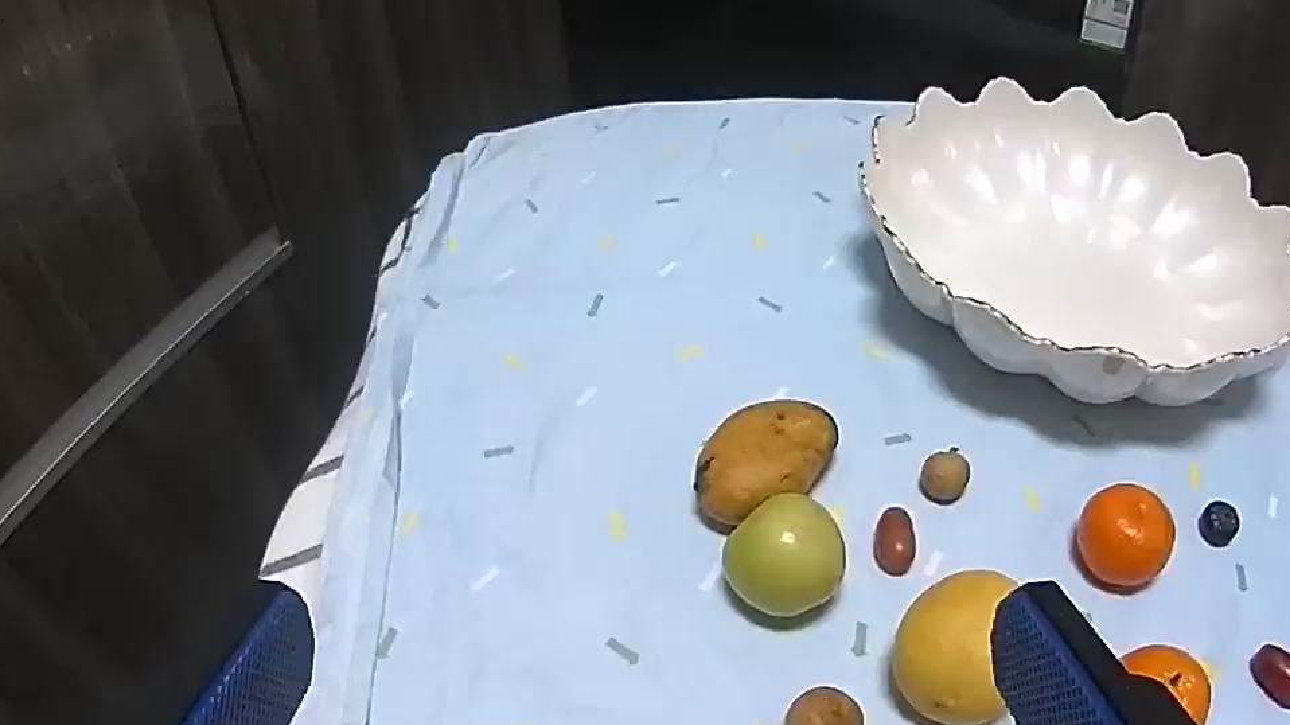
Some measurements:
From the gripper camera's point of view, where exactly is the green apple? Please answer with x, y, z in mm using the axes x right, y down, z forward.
(49, 76, 298)

